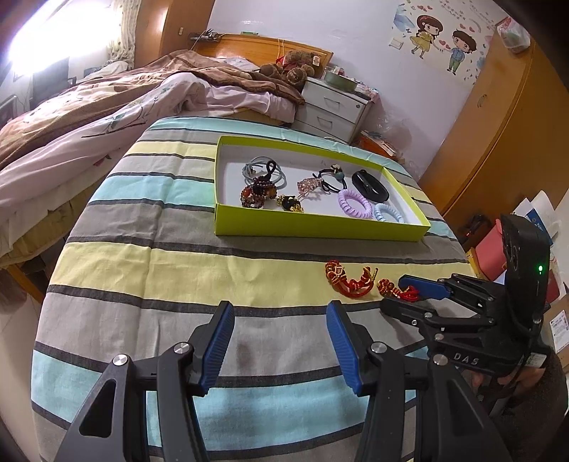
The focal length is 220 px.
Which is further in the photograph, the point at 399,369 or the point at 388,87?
the point at 388,87

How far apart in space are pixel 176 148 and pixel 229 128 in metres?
0.119

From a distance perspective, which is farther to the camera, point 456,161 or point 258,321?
point 456,161

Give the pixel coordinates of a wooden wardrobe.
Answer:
(498, 124)

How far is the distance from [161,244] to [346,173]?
0.963ft

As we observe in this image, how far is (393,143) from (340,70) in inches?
27.78

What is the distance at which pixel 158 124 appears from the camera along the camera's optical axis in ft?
0.990

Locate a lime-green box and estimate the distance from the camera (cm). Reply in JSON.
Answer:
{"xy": [313, 227], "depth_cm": 20.2}

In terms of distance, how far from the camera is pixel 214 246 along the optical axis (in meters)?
0.177

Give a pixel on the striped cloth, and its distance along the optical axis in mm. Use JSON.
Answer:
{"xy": [160, 270], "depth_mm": 148}

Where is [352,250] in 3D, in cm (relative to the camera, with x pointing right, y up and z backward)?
(7.4, -0.2, -22.4)

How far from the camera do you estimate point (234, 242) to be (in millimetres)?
187

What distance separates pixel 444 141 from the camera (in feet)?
3.763

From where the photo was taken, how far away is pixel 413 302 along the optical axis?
0.203m

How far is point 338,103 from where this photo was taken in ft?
3.408

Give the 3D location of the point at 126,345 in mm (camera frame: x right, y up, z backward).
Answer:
(-102, -63, -105)

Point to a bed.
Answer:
[89, 117]

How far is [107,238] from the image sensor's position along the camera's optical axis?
0.470 feet

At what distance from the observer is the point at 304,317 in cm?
16.1

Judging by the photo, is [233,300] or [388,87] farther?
[388,87]

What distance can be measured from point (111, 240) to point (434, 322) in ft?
0.876
